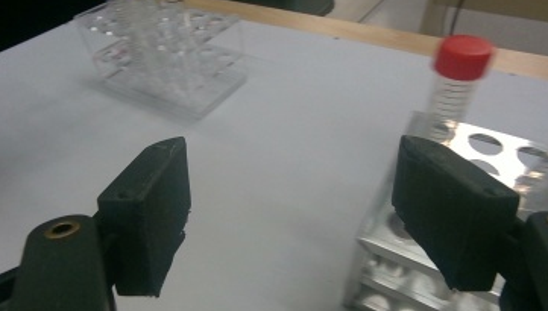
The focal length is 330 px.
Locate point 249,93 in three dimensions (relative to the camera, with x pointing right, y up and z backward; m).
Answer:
(-0.026, 0.066, -0.353)

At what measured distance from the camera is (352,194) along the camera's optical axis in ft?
0.821

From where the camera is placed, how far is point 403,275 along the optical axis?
6.08 inches

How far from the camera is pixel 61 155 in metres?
0.295

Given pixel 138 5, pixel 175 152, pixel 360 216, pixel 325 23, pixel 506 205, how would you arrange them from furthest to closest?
pixel 325 23 > pixel 138 5 > pixel 360 216 > pixel 175 152 > pixel 506 205

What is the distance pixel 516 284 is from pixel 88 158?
31.2cm

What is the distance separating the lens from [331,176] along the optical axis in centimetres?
26.4

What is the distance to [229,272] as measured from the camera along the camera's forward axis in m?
0.210

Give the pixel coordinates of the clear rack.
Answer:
[175,64]

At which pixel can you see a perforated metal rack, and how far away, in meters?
(494,143), 0.180 meters

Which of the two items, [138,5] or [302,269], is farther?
[138,5]

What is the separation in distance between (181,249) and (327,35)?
33.8 centimetres

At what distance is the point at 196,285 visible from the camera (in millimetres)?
204

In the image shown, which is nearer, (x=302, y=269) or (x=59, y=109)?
(x=302, y=269)

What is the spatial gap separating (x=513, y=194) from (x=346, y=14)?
2.340 meters

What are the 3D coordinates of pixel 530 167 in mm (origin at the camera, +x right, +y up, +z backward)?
(128, -6, -166)

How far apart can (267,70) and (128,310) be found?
28.2 cm

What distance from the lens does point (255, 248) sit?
22.1 cm

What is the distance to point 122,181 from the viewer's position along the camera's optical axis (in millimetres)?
75
